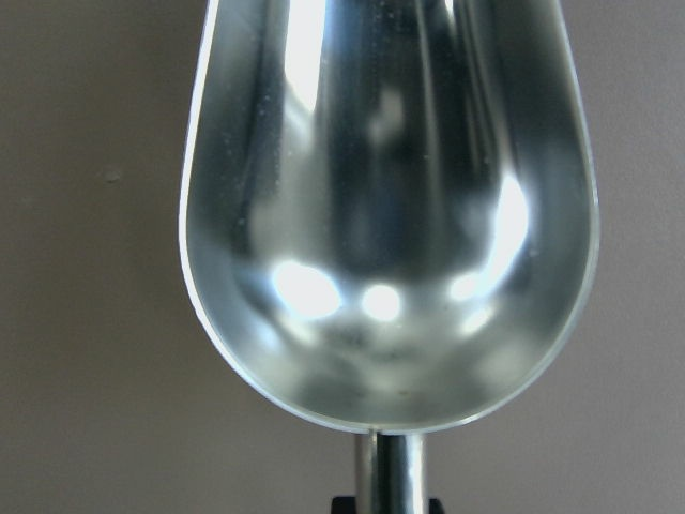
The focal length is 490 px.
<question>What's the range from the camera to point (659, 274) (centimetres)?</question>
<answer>About 16.8 centimetres from the camera.</answer>
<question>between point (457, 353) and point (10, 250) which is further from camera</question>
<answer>Point (10, 250), by depth.</answer>
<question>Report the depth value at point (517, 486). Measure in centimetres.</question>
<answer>I'd estimate 18.6 centimetres.</answer>
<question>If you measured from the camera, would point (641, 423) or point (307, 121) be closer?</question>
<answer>Point (307, 121) is closer.</answer>
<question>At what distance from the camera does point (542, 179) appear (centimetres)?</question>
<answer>Maybe 14.6 centimetres.</answer>
